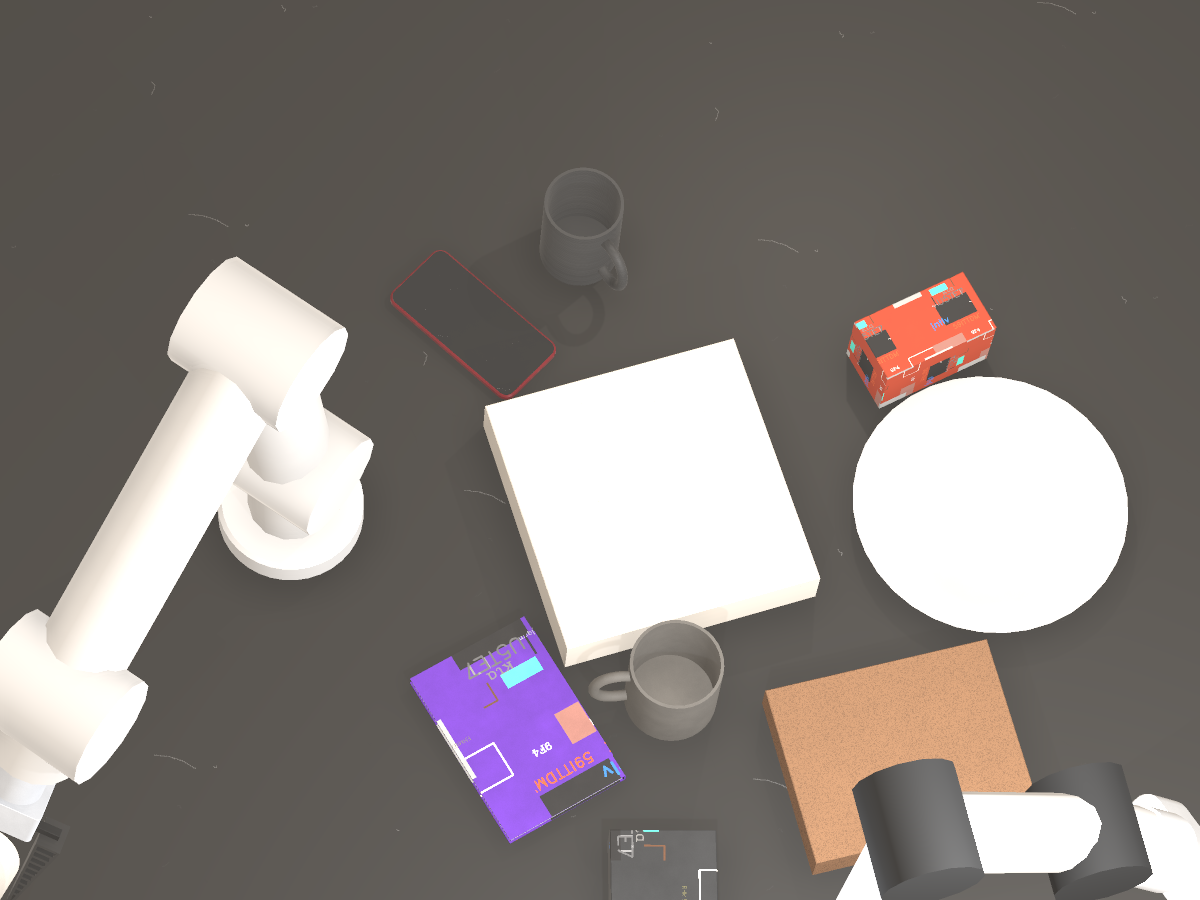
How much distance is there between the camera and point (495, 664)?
14.197 ft

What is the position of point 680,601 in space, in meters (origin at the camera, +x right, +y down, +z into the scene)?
(0.075, 0.141, 4.321)

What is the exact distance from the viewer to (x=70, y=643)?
154.44 inches

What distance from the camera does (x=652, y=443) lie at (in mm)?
4382

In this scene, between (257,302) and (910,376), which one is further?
(910,376)

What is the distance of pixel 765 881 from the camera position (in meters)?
4.271

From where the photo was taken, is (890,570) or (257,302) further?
(890,570)

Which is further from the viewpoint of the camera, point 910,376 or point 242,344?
point 910,376

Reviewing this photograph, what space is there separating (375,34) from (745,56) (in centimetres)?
36.7

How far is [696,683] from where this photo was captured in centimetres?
433.9

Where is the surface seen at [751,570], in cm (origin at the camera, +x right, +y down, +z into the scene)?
(14.2, 11.3, 433.7)

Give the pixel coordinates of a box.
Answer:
(921, 339)

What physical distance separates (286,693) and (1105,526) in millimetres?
793

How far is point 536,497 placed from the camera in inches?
171.42

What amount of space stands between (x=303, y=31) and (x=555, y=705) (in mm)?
749

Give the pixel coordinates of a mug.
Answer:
(583, 229)

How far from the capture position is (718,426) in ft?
14.412

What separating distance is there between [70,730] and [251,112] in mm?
862

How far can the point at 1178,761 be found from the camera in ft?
14.238
